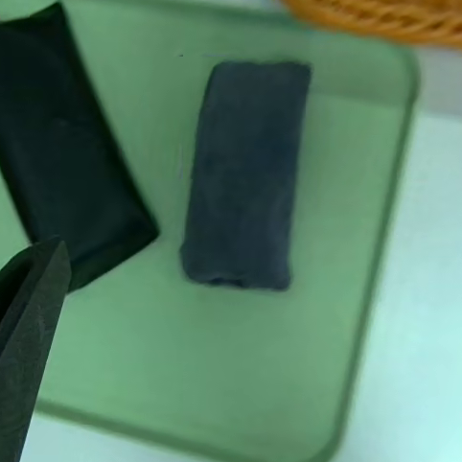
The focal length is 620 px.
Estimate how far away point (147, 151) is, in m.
0.394
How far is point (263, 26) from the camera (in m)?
0.382
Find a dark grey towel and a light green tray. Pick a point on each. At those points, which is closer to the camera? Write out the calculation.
Dark grey towel: at (250, 122), depth ~ 33.3 cm
Light green tray: at (199, 368), depth ~ 38.5 cm
Comparison: 33.3 < 38.5
Closer to the camera: dark grey towel
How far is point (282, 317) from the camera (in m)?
0.377
